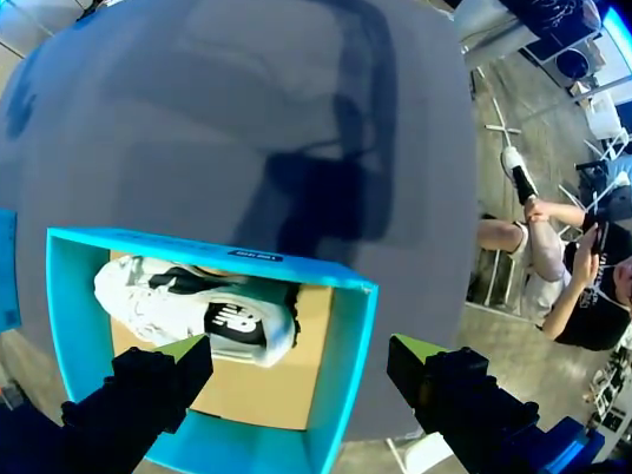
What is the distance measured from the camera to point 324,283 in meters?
0.197

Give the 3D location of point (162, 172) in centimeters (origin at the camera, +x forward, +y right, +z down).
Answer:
(31.2, -22.7, -9.8)

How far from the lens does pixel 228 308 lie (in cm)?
27.8

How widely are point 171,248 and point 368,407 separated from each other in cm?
39.3

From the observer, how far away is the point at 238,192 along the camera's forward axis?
326 millimetres

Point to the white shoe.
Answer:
(203, 320)

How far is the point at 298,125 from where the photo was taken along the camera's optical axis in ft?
1.100

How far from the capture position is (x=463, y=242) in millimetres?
369

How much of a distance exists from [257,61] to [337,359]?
44.8 centimetres

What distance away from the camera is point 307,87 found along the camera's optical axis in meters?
0.336

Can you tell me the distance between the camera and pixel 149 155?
1.013ft

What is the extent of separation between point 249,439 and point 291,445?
0.222 feet

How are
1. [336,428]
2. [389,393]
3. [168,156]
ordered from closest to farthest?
[336,428] → [168,156] → [389,393]

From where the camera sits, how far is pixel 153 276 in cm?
24.9

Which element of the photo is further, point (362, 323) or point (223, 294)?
point (223, 294)

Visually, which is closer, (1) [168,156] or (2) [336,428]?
(2) [336,428]

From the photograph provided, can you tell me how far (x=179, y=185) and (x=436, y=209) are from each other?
0.390 m

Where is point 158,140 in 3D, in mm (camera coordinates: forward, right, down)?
(310, -241, -152)
